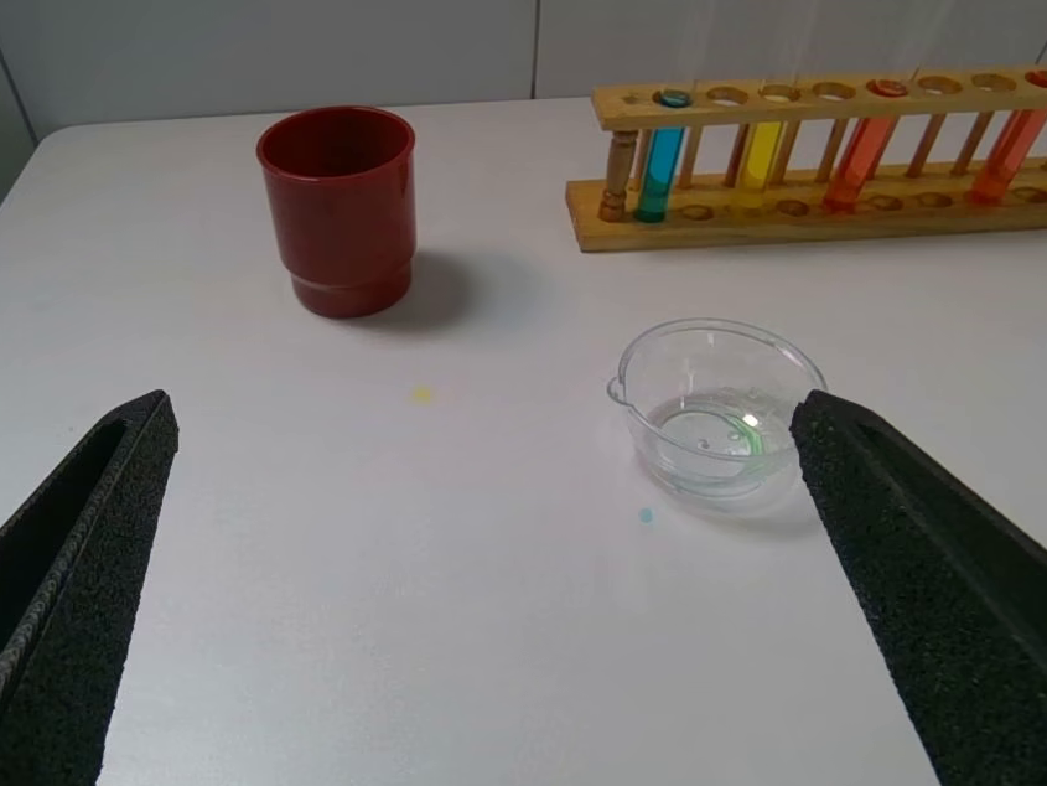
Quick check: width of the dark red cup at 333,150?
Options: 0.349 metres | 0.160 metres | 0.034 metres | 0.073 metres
0.073 metres
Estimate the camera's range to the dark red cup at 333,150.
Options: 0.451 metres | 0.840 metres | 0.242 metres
0.451 metres
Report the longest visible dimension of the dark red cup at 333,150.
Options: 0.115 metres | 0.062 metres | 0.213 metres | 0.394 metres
0.115 metres
